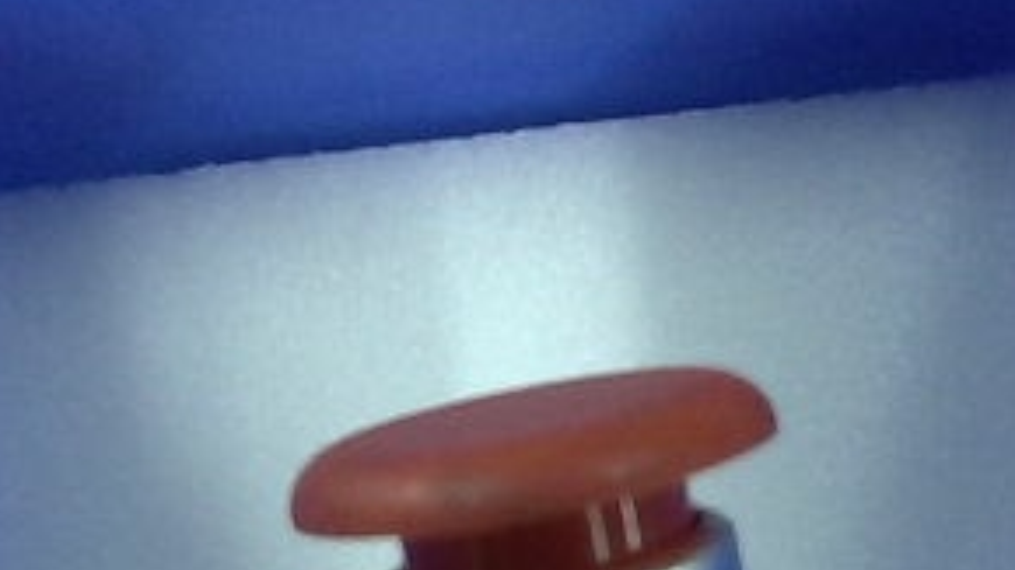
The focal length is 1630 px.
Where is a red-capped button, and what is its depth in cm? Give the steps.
Pixel: (533, 491)
Edges: (301, 530), (739, 452)
Size in the image = √((739 − 301)² + (530 − 452)²) = 445 px
Actual size ≈ 3.8 cm
Depth = focal length × actual size / size in the image = 1630 × 3.8 / 445 = 13.9 cm
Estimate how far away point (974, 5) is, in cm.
20.1
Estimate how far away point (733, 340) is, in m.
0.22
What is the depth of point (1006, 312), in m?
0.22
